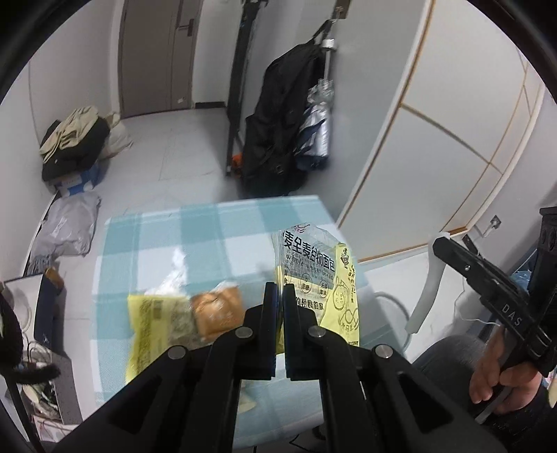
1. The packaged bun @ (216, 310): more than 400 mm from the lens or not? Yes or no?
No
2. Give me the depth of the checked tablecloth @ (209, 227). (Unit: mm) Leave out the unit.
353
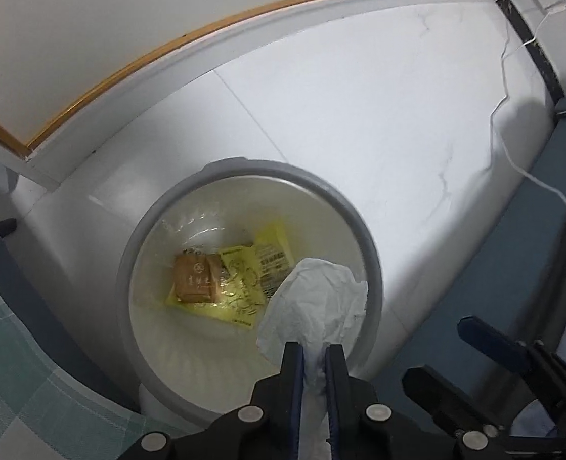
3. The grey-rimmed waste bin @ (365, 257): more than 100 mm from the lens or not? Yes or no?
Yes
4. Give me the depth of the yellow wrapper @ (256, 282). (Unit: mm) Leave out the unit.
380
